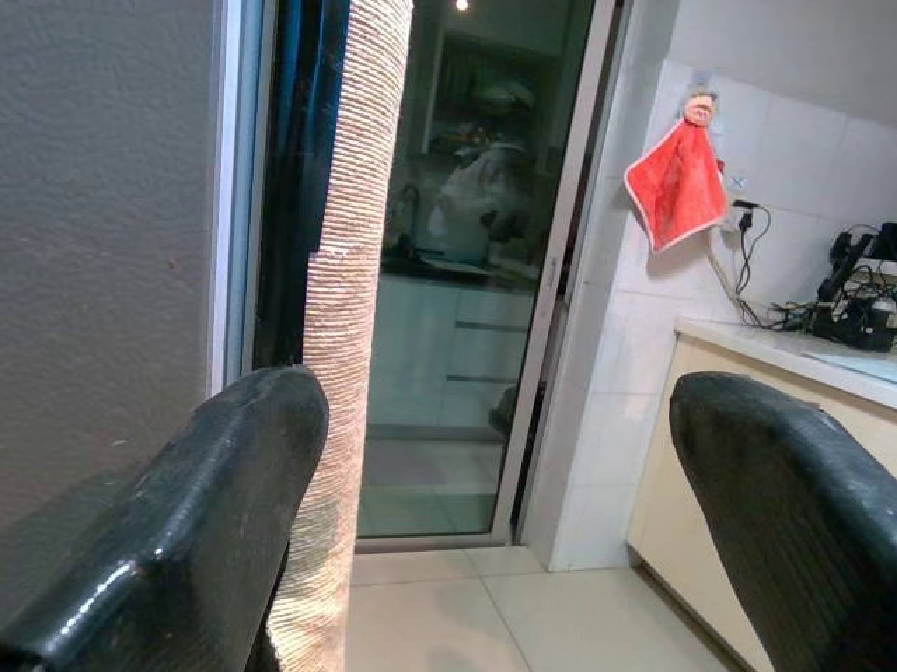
Operator: Suppose a toy car drives from the red cloth at pixel column 674, row 182 straight to the photo's left side. Does it have to cross the middle of the photo?
1) no
2) yes
Robot: 2
Operator: The red cloth at pixel column 674, row 182 lands on which side, right or left, if the image is flipped top-to-bottom?
1) left
2) right
Robot: 2
